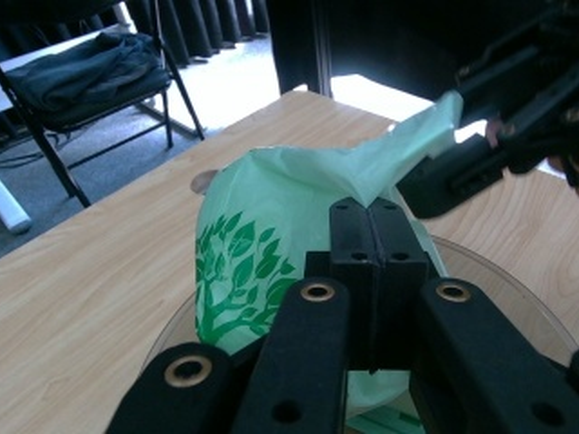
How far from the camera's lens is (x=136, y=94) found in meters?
1.188

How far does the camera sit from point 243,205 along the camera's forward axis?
15.5 cm

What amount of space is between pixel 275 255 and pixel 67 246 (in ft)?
1.292

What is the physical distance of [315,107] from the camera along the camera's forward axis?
1.986 feet

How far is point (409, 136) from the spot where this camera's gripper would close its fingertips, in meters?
0.059

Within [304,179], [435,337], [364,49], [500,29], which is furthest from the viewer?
[364,49]

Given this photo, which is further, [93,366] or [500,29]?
[500,29]

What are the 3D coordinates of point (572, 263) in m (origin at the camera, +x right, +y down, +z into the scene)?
(0.264, 0.043, 0.342)

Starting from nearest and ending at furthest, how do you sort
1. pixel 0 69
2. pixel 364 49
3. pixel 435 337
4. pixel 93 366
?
pixel 435 337
pixel 93 366
pixel 0 69
pixel 364 49

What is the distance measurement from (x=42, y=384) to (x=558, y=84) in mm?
404

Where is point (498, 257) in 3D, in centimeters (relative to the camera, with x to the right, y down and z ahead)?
(20.1, 3.9, 35.9)

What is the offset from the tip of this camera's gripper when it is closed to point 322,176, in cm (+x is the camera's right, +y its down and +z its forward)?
(-0.8, -2.2, 2.5)

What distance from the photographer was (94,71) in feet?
3.620

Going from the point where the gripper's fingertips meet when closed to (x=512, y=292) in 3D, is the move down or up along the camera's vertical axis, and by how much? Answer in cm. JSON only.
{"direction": "down", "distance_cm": 5.9}

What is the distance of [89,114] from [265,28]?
1768 mm

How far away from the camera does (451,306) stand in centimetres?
6.7

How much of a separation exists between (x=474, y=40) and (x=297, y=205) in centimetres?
133.3

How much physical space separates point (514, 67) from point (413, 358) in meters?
0.151

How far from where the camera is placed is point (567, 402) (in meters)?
0.046

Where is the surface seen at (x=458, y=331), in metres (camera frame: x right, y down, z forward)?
(0.027, 0.018, 0.061)

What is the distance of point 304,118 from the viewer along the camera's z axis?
23.05 inches

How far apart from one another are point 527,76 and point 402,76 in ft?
4.839

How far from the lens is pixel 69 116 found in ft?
3.599

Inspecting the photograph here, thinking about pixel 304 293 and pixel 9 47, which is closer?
pixel 304 293

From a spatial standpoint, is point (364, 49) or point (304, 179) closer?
point (304, 179)

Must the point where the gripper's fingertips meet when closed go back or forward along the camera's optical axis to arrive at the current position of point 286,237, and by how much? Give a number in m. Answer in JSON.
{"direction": "forward", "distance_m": 0.024}

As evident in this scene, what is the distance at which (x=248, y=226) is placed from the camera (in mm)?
147
